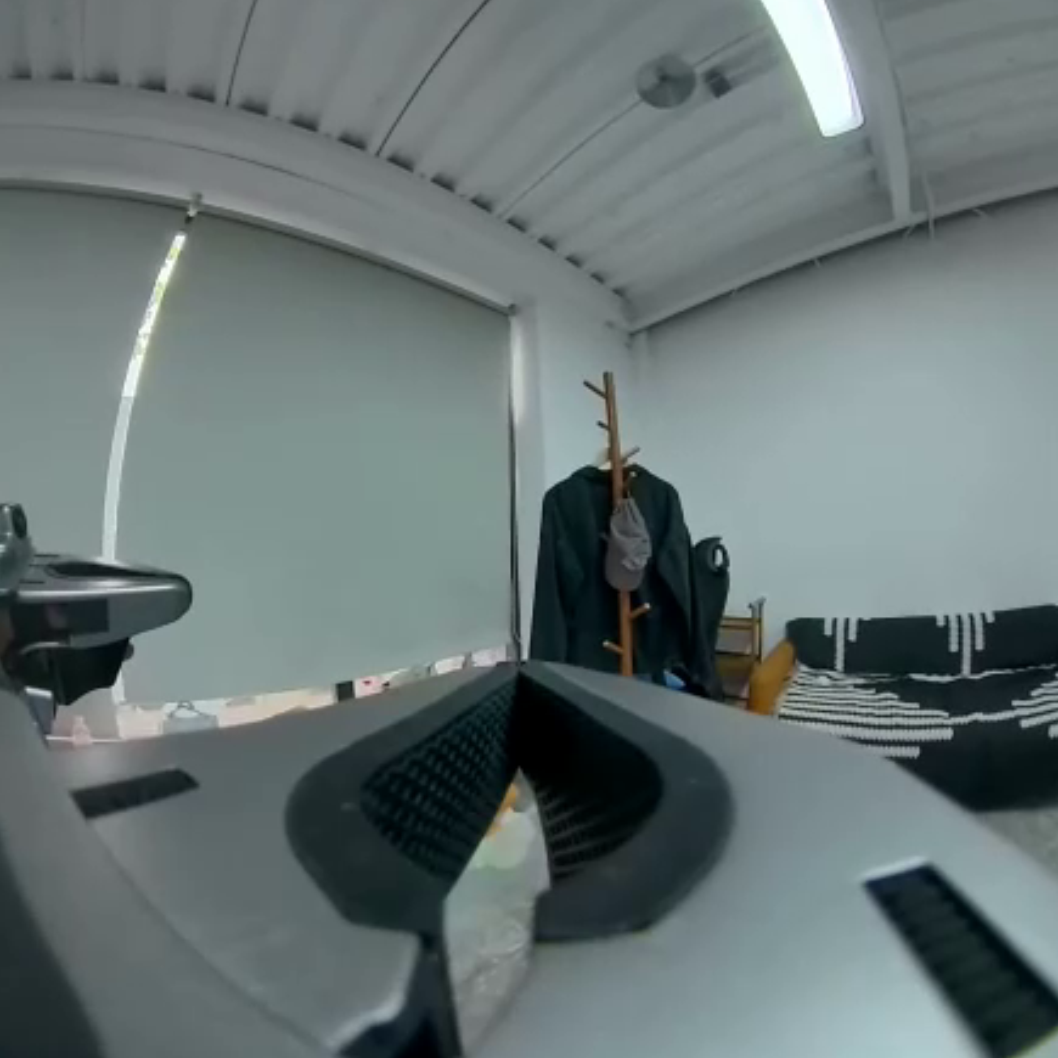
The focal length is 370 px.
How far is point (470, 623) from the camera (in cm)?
195.6
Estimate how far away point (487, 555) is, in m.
2.088
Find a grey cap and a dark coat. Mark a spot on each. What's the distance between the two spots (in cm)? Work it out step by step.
Grey cap: pixel (628, 541), depth ≈ 110.3 cm
Dark coat: pixel (575, 560), depth ≈ 118.6 cm
Gap across the image ≈ 17.1 cm
Depth gap = 118.6 − 110.3 = 8.3 cm
Straight-line distance = √(gap across the image² + depth gap²) = √(17.1² + 8.3²) = 19.0 cm
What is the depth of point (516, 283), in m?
2.237
